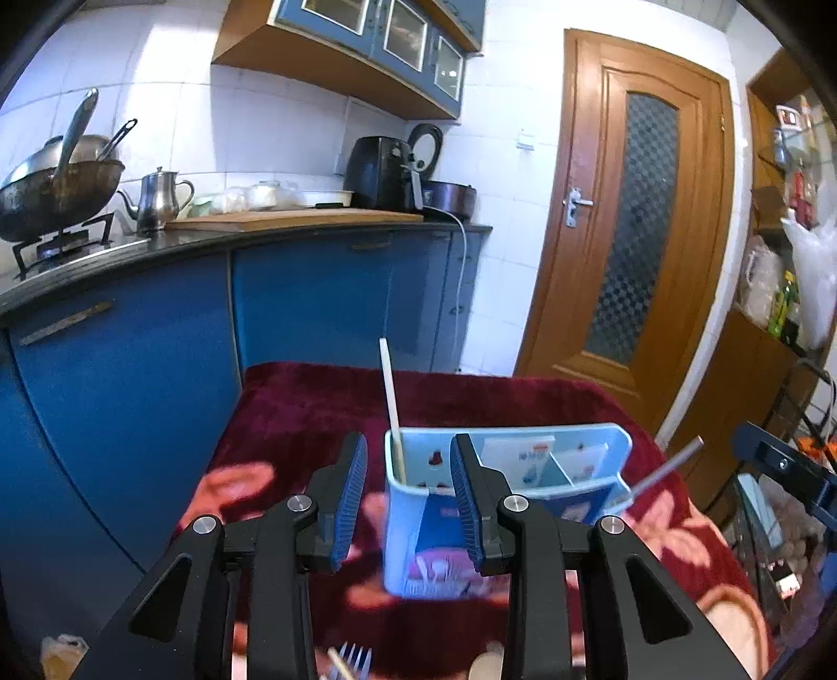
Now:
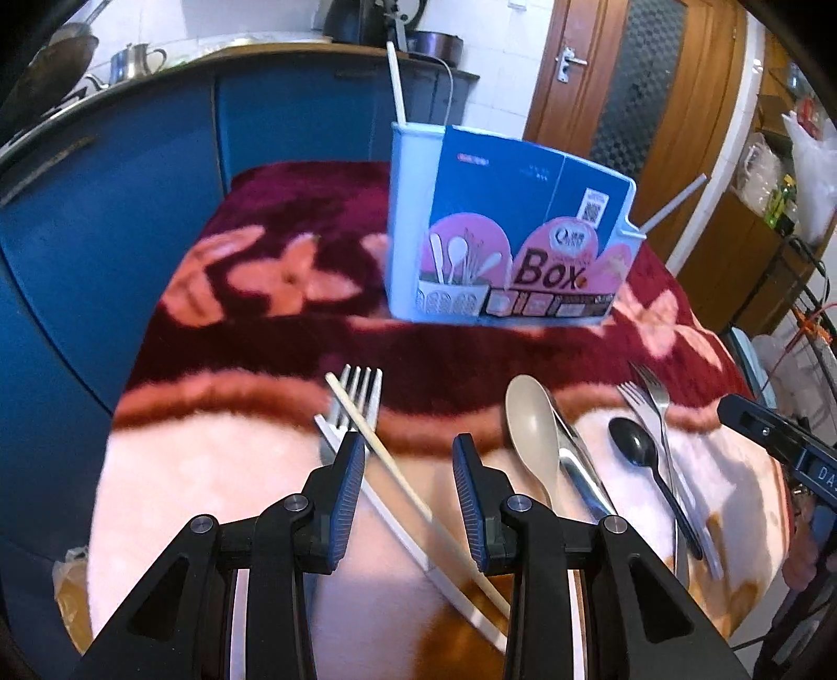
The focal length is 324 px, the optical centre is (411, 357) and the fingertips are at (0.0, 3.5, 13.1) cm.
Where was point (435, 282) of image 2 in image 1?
[421, 580]
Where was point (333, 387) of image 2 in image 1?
[333, 658]
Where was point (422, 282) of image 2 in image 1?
[410, 580]
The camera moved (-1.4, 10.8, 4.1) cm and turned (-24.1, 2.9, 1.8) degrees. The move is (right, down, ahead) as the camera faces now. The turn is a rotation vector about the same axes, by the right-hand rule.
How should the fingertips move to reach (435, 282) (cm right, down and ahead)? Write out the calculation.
In image 1: (421, 580)
Lens distortion: too large to triangulate
Depth by eye ~ 18.5 cm
Right of the camera = (x - centre x) * depth / focal length = (435 - 411) * 18.5 / 324 = 1.4 cm
Down from the camera = (y - centre y) * depth / focal length = (282 - 357) * 18.5 / 324 = -4.3 cm
From the fingertips = (right, down, depth) - fingertips = (1.4, -4.3, 18.5) - (0.0, 3.5, 13.1) = (1.4, -7.8, 5.4) cm
Would closing now pinch that exact spot? no
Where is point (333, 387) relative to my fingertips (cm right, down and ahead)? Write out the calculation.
In image 1: (333, 658)
Lens distortion: too large to triangulate
Depth by eye ~ 15.7 cm
Right of the camera = (x - centre x) * depth / focal length = (333 - 411) * 15.7 / 324 = -3.8 cm
Down from the camera = (y - centre y) * depth / focal length = (387 - 357) * 15.7 / 324 = 1.5 cm
From the fingertips = (right, down, depth) - fingertips = (-3.8, 1.5, 15.7) - (0.0, 3.5, 13.1) = (-3.8, -2.0, 2.6) cm
Would closing now pinch that exact spot? no
